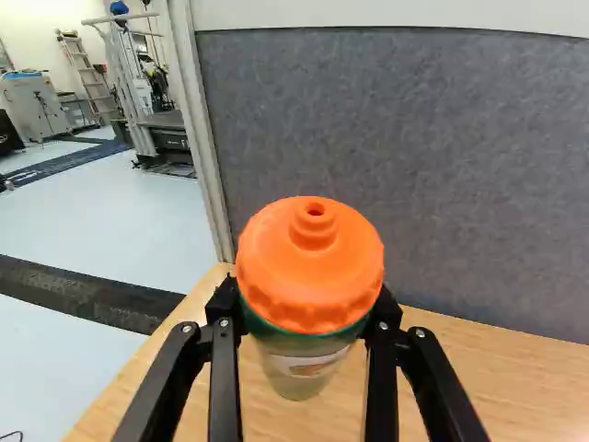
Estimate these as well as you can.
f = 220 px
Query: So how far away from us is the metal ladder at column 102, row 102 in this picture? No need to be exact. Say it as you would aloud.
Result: Five hundred seventeen centimetres
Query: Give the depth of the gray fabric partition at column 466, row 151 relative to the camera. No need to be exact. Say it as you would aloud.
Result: Thirty-two centimetres
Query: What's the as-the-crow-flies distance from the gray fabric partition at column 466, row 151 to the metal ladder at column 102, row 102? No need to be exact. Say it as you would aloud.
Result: Seven hundred sixty centimetres
